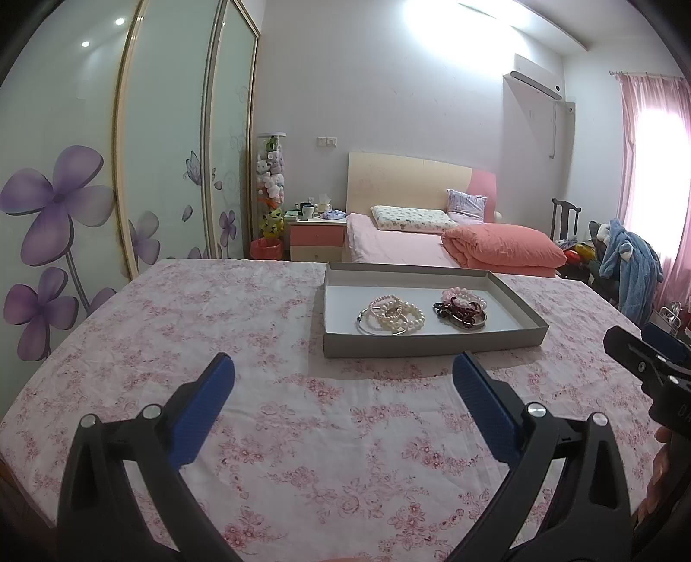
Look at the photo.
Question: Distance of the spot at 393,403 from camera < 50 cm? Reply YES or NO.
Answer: YES

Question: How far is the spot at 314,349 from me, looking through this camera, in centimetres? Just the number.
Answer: 30.7

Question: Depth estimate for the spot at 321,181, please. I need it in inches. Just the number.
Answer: 88.3

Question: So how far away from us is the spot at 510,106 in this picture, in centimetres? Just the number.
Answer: 191.8

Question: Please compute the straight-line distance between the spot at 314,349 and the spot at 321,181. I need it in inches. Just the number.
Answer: 85.5

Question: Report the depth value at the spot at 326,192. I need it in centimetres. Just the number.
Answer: 228.6

